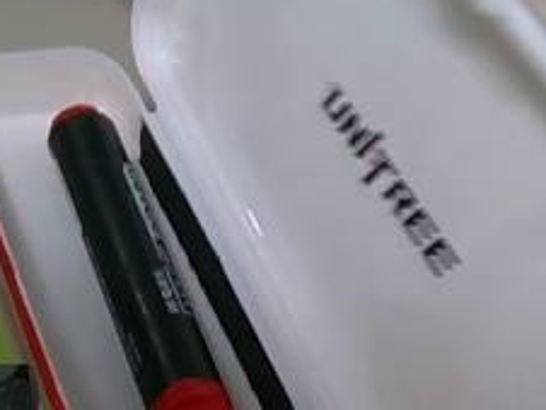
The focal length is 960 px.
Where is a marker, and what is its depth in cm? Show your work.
Location: (187, 399)
Opposite edges: (121, 337), (189, 310)
Apparent span = sqrt((189 - 121)**2 + (337 - 310)**2) = 73 px
True span ~ 1.6 cm
Distance from the camera = focal length * true span / apparent span = 960 * 1.6 / 73 = 21.0 cm
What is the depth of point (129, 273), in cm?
21.8
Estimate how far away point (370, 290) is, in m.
0.206
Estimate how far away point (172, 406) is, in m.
0.202
